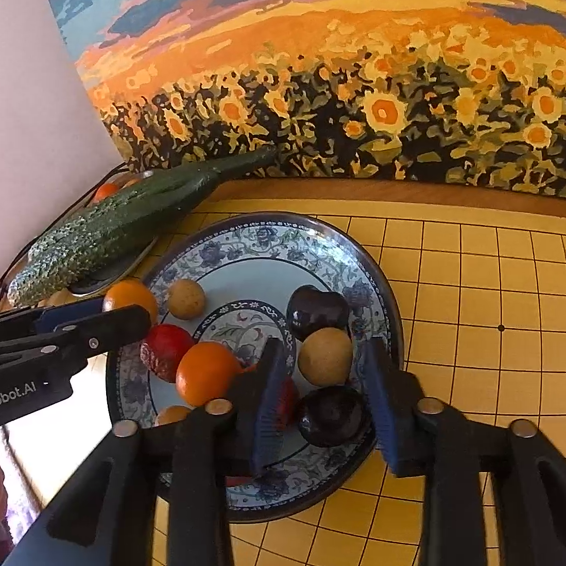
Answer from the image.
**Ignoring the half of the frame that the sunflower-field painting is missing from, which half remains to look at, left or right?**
right

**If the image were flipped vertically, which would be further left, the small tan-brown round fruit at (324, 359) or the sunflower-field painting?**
the small tan-brown round fruit

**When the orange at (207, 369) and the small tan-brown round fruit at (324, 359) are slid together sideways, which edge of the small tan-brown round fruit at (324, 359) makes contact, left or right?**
left

